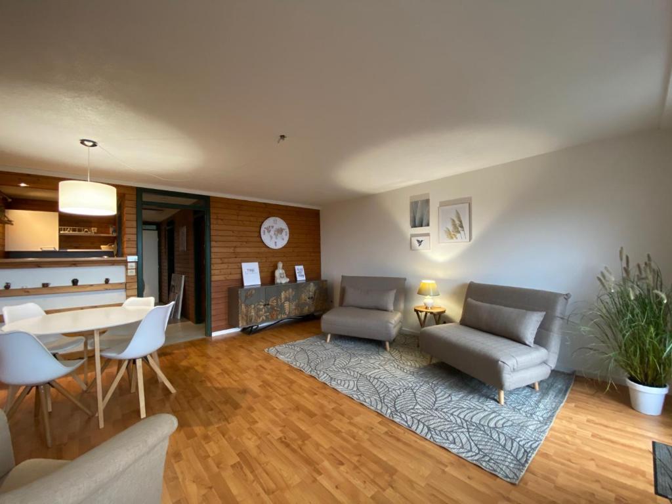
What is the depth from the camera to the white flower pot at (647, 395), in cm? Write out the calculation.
Edges: (625, 381), (669, 388)
Real size across the line of sight ≈ 33.5 cm
Size in the image = sqrt((669 - 625)^2 + (388 - 381)^2) = 45 px
Focal length ≈ 270 px
Distance = focal length * real size / size in the image = 270 * 33.5 / 45 = 201.0 cm
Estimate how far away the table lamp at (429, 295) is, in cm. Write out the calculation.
Edges: (428, 279), (428, 308)
Real size across the line of sight ≈ 38.2 cm
Size in the image = 308 - 279 = 29 px
Distance = focal length * real size / size in the image = 270 * 38.2 / 29 = 355.7 cm
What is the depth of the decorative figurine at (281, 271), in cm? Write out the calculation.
Edges: (277, 262), (286, 283)
Real size across the line of sight ≈ 40.7 cm
Size in the image = sqrt((286 - 277)^2 + (283 - 262)^2) = 23 px
Distance = focal length * real size / size in the image = 270 * 40.7 / 23 = 477.8 cm
